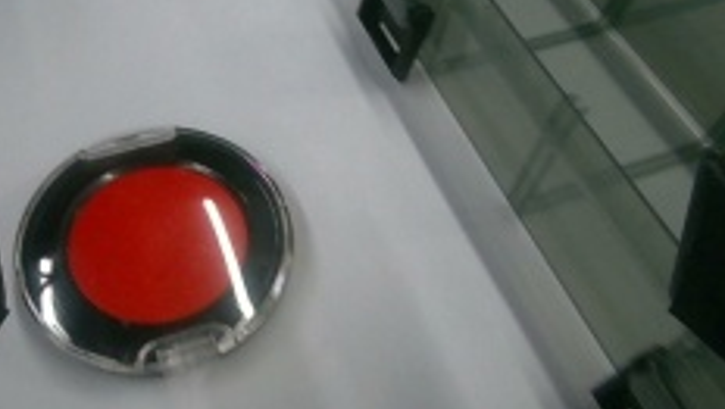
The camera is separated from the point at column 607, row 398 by 0.142 m.
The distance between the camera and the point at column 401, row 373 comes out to 0.147 m.
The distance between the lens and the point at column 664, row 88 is 0.200 m.
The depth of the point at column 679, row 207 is 0.180 m.
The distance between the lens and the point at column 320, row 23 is 0.201 m.
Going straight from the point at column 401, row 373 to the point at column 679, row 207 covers 0.086 m.
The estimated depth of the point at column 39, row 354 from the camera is 0.138 m.
